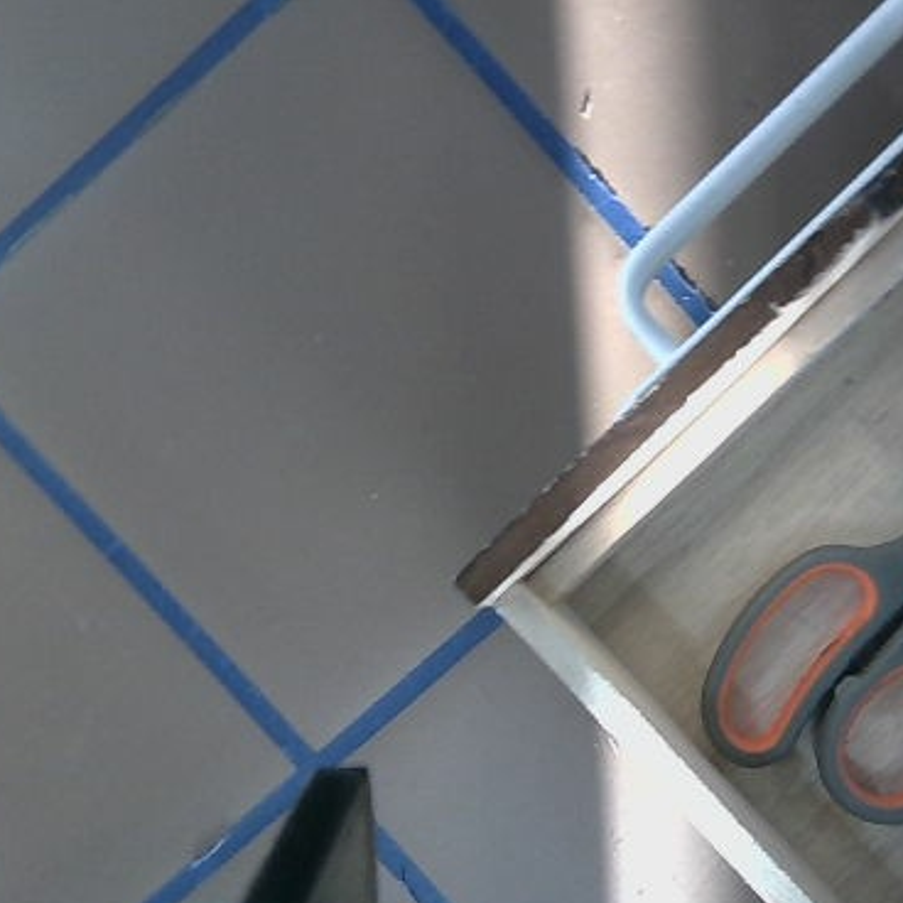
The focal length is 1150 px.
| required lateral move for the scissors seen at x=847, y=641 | Right. |
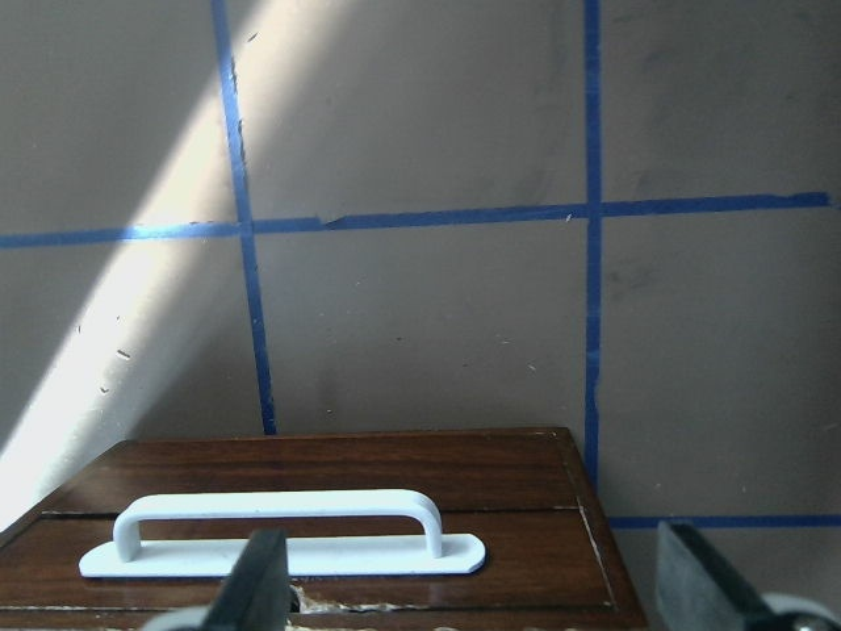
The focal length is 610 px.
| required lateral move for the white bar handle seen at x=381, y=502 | Left. |
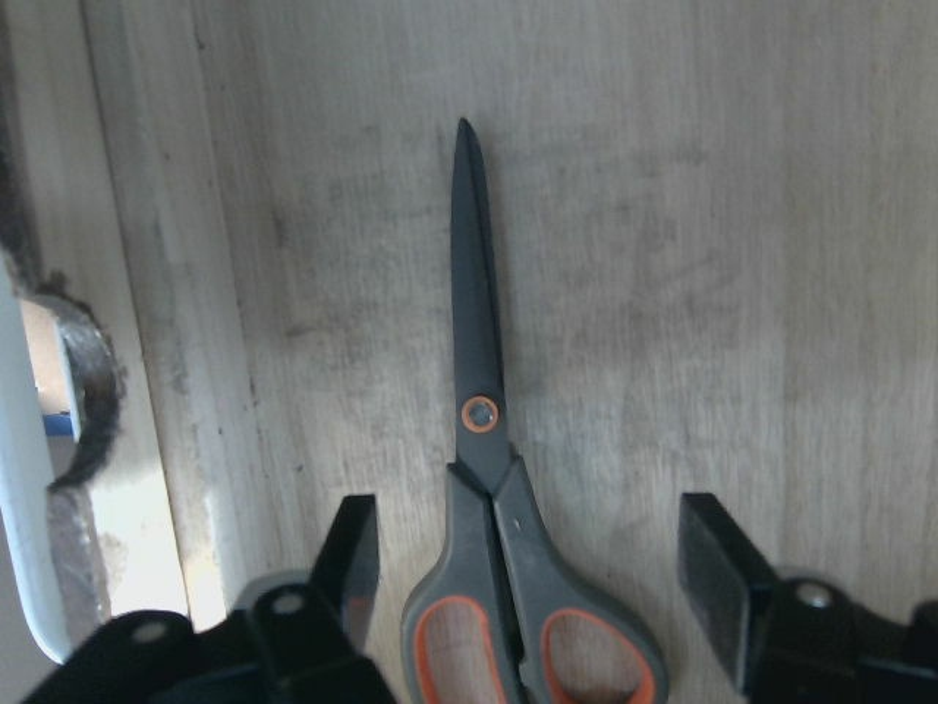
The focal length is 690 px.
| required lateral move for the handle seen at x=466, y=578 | Left. |
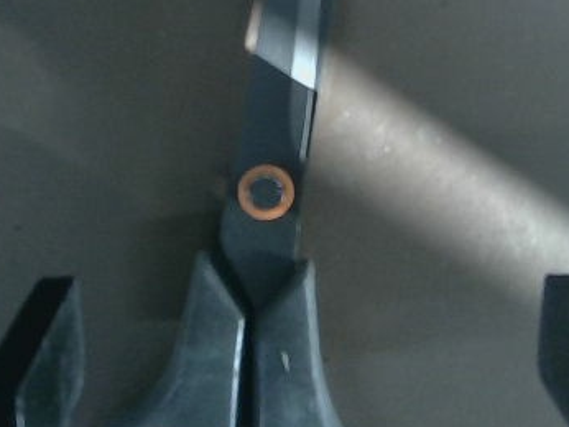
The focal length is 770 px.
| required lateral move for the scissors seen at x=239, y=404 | Left. |
